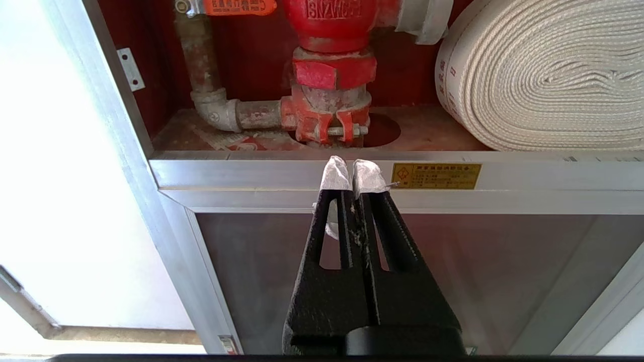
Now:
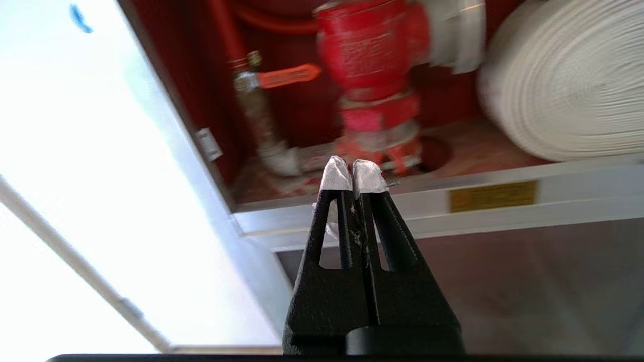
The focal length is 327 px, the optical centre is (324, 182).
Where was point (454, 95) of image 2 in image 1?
[408, 76]
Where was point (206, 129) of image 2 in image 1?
[127, 50]
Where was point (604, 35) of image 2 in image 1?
[556, 30]
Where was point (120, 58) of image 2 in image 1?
out of view
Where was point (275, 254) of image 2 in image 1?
[196, 215]
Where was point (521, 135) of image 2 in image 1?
[470, 118]
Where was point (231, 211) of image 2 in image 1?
[148, 156]
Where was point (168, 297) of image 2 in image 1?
[59, 266]
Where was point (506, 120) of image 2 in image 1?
[458, 100]
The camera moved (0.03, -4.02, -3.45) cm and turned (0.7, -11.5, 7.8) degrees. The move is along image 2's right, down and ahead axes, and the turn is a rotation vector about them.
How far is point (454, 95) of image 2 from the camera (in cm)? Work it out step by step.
Match in image 1: (408, 76)
Lens distortion: small
With the camera's turn undone = (408, 76) rotated by (-0.7, 11.5, -7.8) degrees = (466, 57)
Shift in y = 57 - 95 = -38 px
Pixels from centre = 57 - 182 = -125 px
Depth = (focal length * move down - pixels from centre * move ahead) / shift = (327 * (-4.02) - (-125) * (-3.45)) / (-38) = (-1314.54 - 431.25) / (-38) = -1745.79 / (-38) = 45.9 cm
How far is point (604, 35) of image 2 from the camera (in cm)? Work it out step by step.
Match in image 1: (556, 30)
Lens distortion: small
With the camera's turn undone = (556, 30) rotated by (-0.7, 11.5, -7.8) degrees = (641, -33)
Shift in y = -33 - 35 = -68 px
Pixels from centre = -33 - 182 = -215 px
Depth = (focal length * move down - pixels from centre * move ahead) / shift = (327 * (-4.02) - (-215) * (-3.45)) / (-68) = (-1314.54 - 741.75) / (-68) = -2056.29 / (-68) = 30.2 cm
